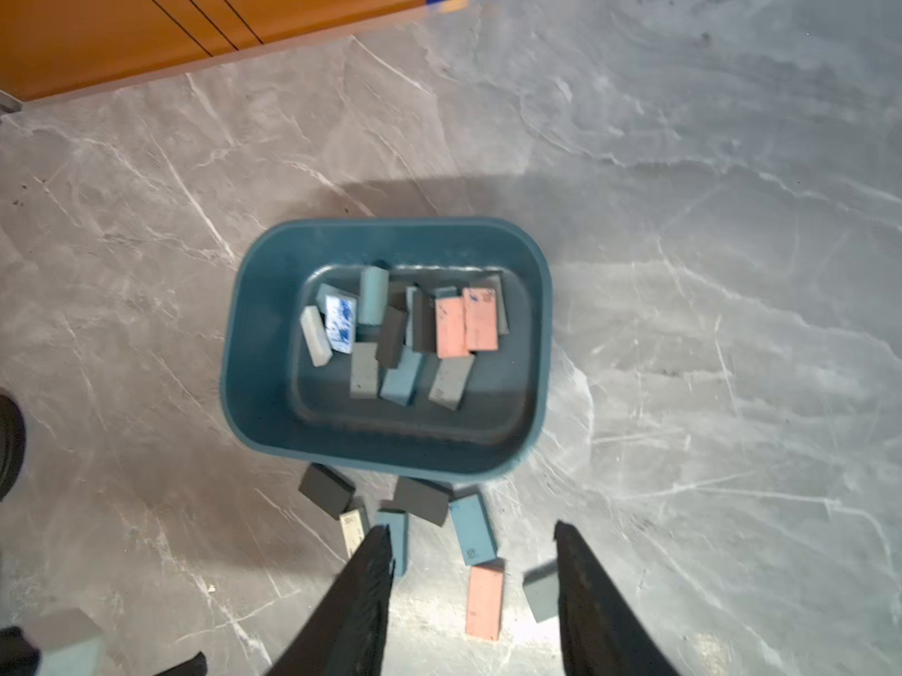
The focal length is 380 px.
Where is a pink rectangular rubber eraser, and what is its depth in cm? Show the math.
Position in the image: (479, 299)
Edges: (479, 288), (482, 350)
Size in the image = sqrt((482 - 479)**2 + (350 - 288)**2) = 62 px
True size ~ 4.5 cm
Distance = focal length * true size / size in the image = 380 * 4.5 / 62 = 27.6 cm
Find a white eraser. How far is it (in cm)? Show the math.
Position in the image: (310, 318)
Edges: (306, 307), (324, 364)
Size in the image = sqrt((324 - 306)**2 + (364 - 307)**2) = 60 px
True size ~ 4.9 cm
Distance = focal length * true size / size in the image = 380 * 4.9 / 60 = 31.0 cm
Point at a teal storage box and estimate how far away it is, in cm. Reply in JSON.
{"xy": [291, 409], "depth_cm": 33.4}
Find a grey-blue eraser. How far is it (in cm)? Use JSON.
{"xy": [468, 508], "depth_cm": 29.0}
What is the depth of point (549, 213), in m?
0.316
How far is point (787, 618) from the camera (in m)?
0.245
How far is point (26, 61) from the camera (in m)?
0.467
